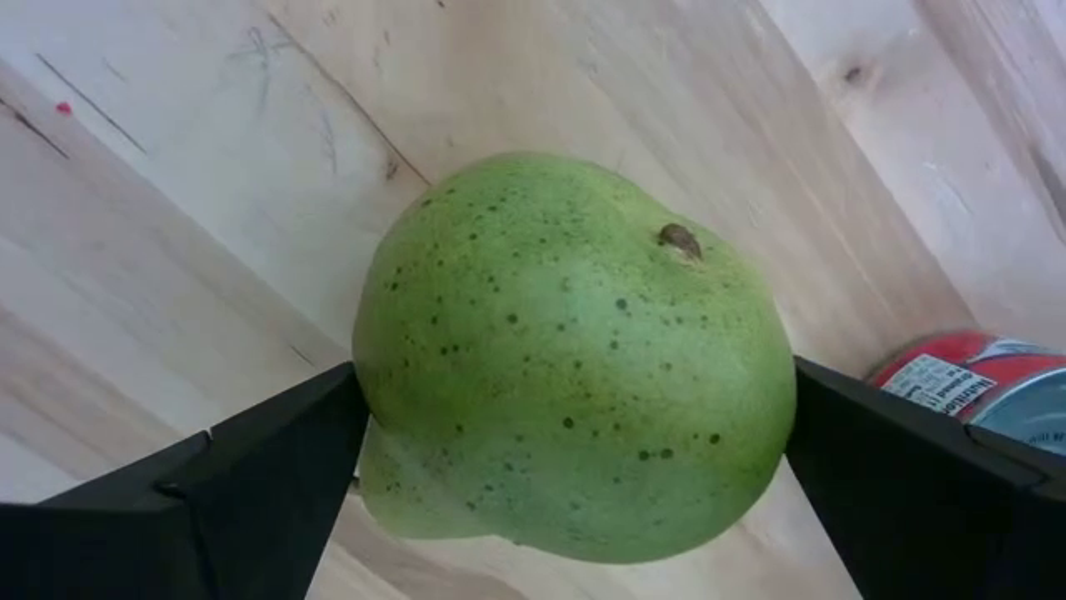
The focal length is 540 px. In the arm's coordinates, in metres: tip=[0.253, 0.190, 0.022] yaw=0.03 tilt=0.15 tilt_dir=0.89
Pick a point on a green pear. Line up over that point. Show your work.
Green pear: at (575, 357)
Spot straight below the gripper: (581, 387)
Offset right in the image ≈ -0.006 m
Offset up in the image ≈ 0.017 m
Image right, in the arm's axes = (cos(yaw), sin(yaw)) = (cos(0.03), sin(0.03)) = (1.000, 0.030)
Image up, in the arm's axes = (-sin(yaw), cos(yaw)) = (-0.030, 1.000)
Move = offset right · image right + offset up · image up = -0.006 · (1.000, 0.030) + 0.017 · (-0.030, 1.000) = (-0.007, 0.017) m
Goal = tip + move = (0.253, 0.190) + (-0.007, 0.017) = (0.246, 0.207) m
Distance to move = √((-0.007)² + 0.017²) = 0.018 m
Lined up before the move (within 0.02 m)? 0.018 < 0.02, so yes
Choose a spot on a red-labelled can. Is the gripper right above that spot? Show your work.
Red-labelled can: at (975, 400)
Spot straight below the gripper: (581, 387)
Offset right in the image ≈ 0.103 m
Offset up in the image ≈ -0.014 m
Image right, in the arm's axes = (cos(yaw), sin(yaw)) = (cos(0.03), sin(0.03)) = (1.000, 0.030)
Image up, in the arm's axes = (-sin(yaw), cos(yaw)) = (-0.030, 1.000)
Move = offset right · image right + offset up · image up = 0.103 · (1.000, 0.030) + (-0.014) · (-0.030, 1.000) = (0.103, -0.011) m
Goal = tip + move = (0.253, 0.190) + (0.103, -0.011) = (0.356, 0.179) m
Distance to move = √(0.103² + (-0.011)²) = 0.104 m
Lined up (within 0.02 m)? 0.104 ≥ 0.02, so no
